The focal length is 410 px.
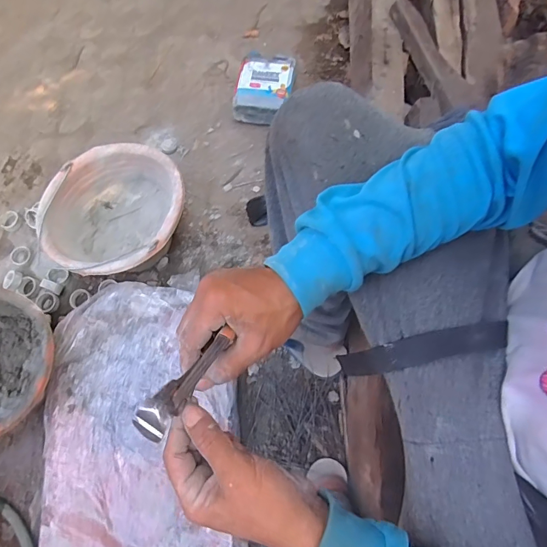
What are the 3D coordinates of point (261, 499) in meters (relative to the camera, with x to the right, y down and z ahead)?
(-0.010, 0.154, 0.278)

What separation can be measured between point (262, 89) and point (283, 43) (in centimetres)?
21.9

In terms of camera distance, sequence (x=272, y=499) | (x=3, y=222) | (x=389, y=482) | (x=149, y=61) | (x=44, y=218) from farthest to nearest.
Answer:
(x=149, y=61)
(x=3, y=222)
(x=44, y=218)
(x=389, y=482)
(x=272, y=499)

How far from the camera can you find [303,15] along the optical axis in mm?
1032

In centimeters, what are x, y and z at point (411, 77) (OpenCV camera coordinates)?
(31.4, -45.6, 96.9)

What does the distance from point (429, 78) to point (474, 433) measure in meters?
0.74

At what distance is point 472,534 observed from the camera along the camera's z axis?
355mm

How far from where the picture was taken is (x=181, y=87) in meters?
0.98

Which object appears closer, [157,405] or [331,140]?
[157,405]

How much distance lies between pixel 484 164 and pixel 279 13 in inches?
35.78

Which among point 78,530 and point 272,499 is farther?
point 78,530

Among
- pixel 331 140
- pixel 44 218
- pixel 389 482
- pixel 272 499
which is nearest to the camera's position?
pixel 272 499

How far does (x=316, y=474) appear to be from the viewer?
2.286 ft

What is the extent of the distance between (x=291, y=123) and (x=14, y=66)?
0.96 m

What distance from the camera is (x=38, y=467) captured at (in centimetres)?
71.4

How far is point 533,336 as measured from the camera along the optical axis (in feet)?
1.24

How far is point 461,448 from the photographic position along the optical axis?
37.5cm

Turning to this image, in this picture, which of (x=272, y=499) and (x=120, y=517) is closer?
(x=272, y=499)

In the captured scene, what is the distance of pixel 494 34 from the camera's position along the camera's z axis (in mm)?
916

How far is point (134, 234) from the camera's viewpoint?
31.50 inches

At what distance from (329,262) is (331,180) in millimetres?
105

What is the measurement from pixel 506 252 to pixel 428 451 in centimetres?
21.7

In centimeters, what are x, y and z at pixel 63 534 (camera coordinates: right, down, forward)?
(-33.5, 41.2, 61.5)
